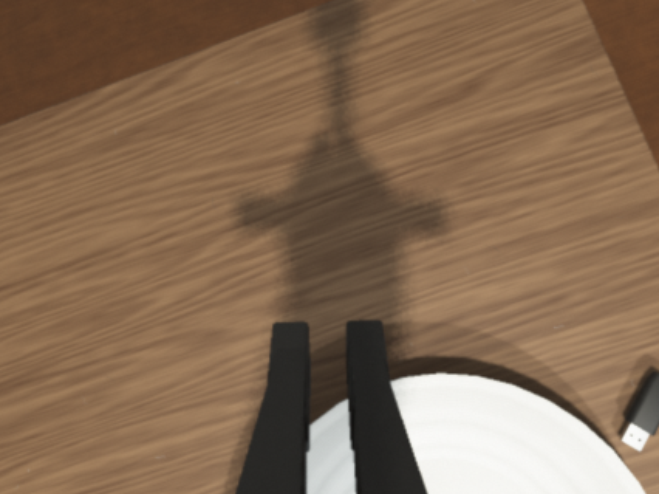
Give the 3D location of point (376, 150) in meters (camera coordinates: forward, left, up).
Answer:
(0.378, -0.033, 0.068)

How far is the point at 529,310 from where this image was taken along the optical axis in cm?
35.3

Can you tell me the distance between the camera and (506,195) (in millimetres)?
363

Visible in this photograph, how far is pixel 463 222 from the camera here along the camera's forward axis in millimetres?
365

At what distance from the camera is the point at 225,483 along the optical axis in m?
0.365

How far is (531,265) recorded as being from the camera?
356mm

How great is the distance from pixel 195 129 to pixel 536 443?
1.020ft

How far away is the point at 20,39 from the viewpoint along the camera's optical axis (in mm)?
1456

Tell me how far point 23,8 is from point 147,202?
1419 millimetres

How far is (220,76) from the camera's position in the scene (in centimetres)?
39.9

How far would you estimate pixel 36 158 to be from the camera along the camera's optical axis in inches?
16.15

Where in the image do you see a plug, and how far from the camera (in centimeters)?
[648, 409], 32.9 centimeters

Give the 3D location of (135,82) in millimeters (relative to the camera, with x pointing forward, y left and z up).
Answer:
(407, 146, 124)

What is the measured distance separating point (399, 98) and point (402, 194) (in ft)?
0.227
